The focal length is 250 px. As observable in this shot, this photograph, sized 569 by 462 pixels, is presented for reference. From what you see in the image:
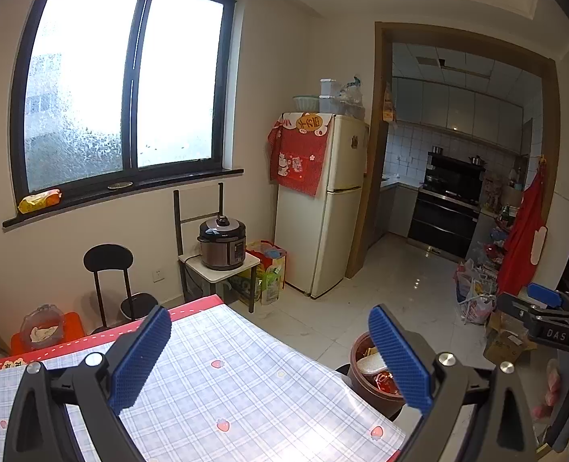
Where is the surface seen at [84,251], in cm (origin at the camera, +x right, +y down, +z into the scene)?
(-105.9, 10.0, 99.6)

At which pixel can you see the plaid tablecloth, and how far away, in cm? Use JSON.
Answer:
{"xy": [231, 408], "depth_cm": 38.8}

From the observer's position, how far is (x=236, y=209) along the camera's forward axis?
180.6 centimetres

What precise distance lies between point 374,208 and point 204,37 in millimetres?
1997

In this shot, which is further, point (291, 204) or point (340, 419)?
point (291, 204)

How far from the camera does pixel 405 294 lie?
204.9cm

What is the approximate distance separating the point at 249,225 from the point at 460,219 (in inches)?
103.08

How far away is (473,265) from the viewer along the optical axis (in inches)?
84.07

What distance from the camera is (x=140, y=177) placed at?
1.26m

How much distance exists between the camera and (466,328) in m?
1.58

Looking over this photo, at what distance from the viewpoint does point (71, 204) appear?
0.88 meters

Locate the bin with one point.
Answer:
(367, 381)

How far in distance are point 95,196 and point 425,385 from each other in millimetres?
1383

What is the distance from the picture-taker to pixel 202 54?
1310 mm

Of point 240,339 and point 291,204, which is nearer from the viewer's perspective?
point 240,339

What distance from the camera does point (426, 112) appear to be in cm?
274.5

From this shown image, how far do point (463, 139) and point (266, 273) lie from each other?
3.25 metres

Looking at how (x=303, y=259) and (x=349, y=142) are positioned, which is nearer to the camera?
(x=349, y=142)

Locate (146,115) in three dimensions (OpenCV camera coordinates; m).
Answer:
(-0.804, -0.697, 1.193)
